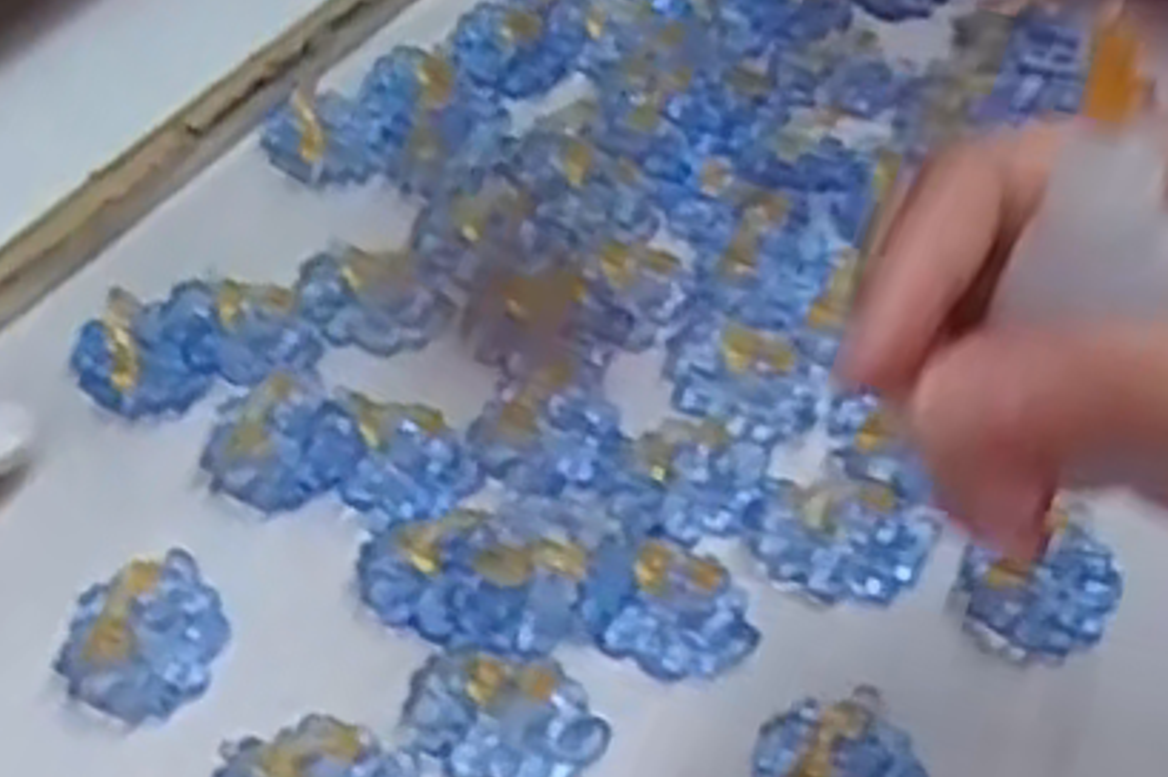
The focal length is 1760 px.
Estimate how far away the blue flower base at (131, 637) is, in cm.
35.1
